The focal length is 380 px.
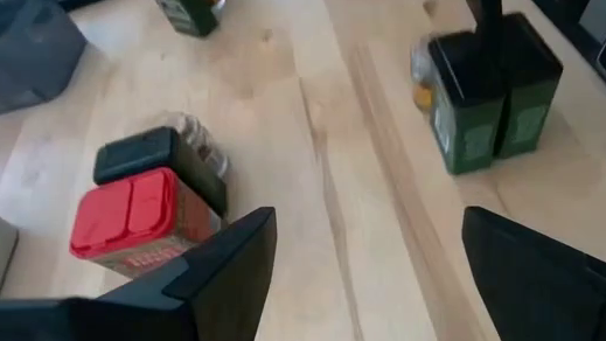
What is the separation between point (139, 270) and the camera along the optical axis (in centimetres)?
25.7

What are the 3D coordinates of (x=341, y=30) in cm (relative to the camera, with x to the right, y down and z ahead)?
(4.1, -14.6, 39.0)

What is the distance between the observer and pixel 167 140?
0.831ft

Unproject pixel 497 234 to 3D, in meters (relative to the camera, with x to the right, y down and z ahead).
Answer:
(0.045, 0.015, 0.084)

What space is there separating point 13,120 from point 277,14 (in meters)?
0.337

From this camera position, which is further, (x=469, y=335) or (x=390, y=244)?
(x=390, y=244)

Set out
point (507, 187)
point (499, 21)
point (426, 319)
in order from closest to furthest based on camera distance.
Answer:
point (499, 21)
point (426, 319)
point (507, 187)

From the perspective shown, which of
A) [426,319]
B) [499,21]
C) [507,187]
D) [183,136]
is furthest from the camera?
[183,136]

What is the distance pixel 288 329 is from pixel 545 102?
213mm

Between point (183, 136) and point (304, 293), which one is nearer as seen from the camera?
point (304, 293)

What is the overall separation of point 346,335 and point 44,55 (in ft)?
1.520

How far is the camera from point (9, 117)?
1.565ft

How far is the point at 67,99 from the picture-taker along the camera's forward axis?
0.464 meters

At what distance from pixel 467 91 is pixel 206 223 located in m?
0.187

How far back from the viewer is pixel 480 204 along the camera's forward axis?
249mm

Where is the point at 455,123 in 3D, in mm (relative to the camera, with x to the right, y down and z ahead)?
(91, -28, 217)

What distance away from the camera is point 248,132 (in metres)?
0.349

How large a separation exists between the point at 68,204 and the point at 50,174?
0.054 m

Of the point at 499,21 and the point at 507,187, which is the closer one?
the point at 499,21

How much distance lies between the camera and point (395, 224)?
0.260m

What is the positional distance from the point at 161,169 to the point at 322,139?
13.3 centimetres

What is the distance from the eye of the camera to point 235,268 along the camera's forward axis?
0.077 meters

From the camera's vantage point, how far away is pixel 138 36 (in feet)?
1.635
